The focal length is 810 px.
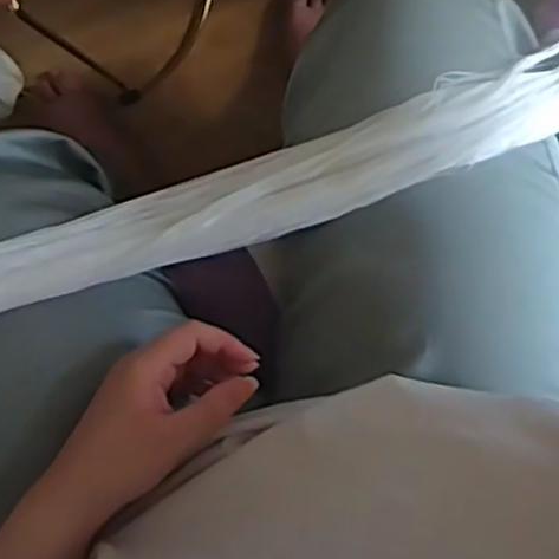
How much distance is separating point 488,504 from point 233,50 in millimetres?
837

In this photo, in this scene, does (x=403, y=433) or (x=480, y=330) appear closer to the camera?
(x=403, y=433)

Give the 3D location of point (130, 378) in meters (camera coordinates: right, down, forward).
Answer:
(-0.088, 0.057, 0.486)

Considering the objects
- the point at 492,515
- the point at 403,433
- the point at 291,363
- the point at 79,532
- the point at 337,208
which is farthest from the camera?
the point at 291,363

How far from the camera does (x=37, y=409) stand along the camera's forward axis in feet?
1.730

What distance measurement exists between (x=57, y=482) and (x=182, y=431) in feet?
0.249

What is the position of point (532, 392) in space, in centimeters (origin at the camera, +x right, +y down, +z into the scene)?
(15.2, 6.7, 51.5)

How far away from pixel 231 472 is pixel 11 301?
0.180 m

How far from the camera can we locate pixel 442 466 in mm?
394

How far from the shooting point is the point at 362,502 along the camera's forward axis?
40.4cm

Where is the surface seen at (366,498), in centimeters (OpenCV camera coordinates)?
(4.1, 10.1, 40.4)

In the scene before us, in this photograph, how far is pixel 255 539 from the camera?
42.0 cm

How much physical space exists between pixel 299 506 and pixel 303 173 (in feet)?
0.680

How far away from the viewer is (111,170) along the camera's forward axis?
3.588 feet

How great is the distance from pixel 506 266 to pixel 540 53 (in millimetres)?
148

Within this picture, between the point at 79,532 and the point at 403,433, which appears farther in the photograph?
the point at 79,532

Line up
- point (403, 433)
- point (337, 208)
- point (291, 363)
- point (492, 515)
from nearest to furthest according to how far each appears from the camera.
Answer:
point (492, 515) → point (403, 433) → point (337, 208) → point (291, 363)

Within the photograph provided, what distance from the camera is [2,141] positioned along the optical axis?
607 mm

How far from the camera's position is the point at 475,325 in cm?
51.3

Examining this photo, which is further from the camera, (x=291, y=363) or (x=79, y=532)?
(x=291, y=363)

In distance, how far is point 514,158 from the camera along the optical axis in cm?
51.4

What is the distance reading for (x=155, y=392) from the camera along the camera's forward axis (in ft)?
1.611

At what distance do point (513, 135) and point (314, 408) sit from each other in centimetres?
20.7
